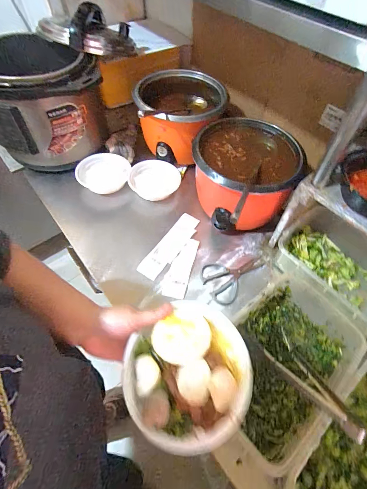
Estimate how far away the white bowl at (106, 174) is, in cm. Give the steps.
Opposite edges: (74, 171), (130, 171)
True size ≈ 18.9 cm
Size in pixels = 130 - 74 = 56 px
Focal length ≈ 260 px
Depth = focal length * true size / size in pixels = 260 * 18.9 / 56 = 87.8 cm
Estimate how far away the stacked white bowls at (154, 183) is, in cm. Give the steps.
Opposite edges: (127, 181), (181, 181)
True size ≈ 18.3 cm
Size in pixels = 181 - 127 = 54 px
Depth = focal length * true size / size in pixels = 260 * 18.3 / 54 = 88.1 cm
